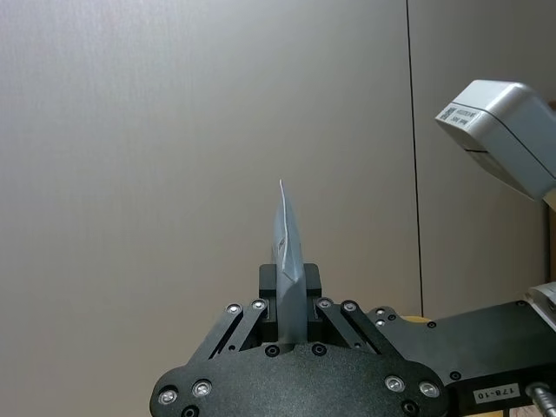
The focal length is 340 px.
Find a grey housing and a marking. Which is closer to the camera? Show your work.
Grey housing: pixel (513, 144), depth ≈ 12.3 cm
Marking: pixel (490, 396), depth ≈ 16.4 cm
Comparison: 12.3 < 16.4
Closer: grey housing
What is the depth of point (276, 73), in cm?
47.8
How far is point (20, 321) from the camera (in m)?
0.342
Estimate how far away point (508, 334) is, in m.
0.176
